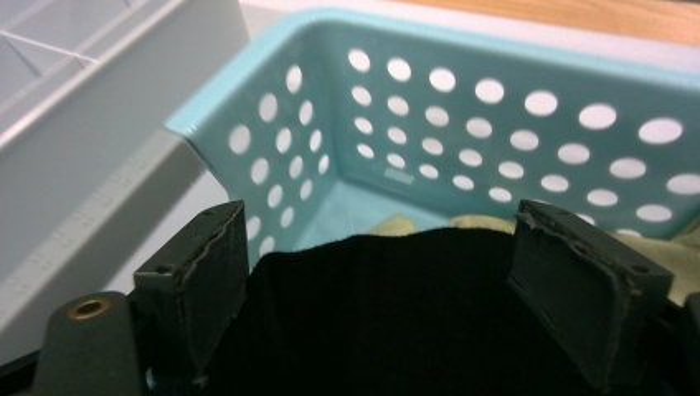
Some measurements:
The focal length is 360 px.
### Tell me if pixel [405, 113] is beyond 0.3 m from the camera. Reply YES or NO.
NO

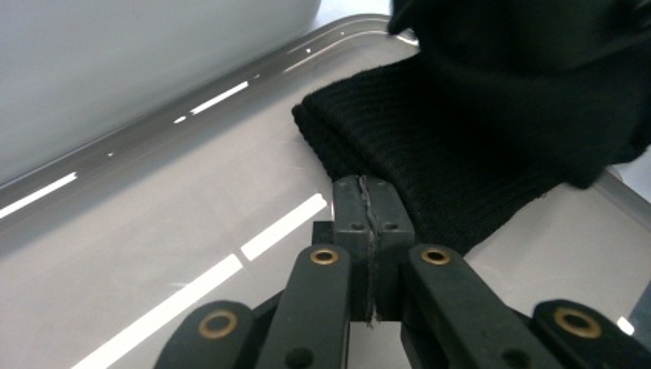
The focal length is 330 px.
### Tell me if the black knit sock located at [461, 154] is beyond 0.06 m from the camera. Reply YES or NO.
YES

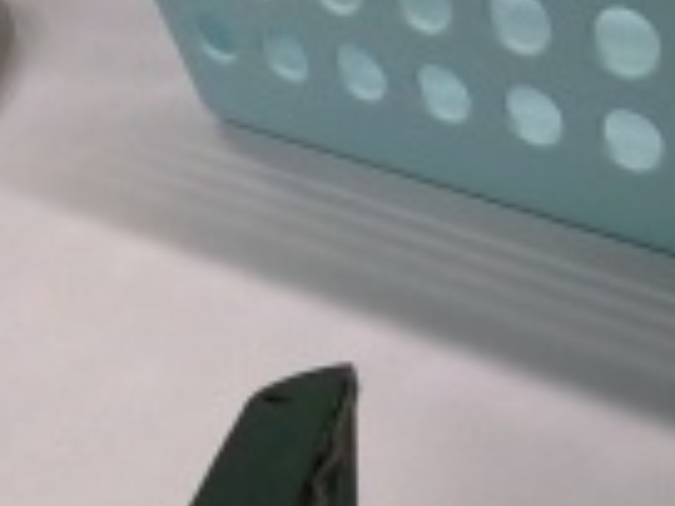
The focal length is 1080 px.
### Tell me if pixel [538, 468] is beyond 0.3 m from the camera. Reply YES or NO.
NO

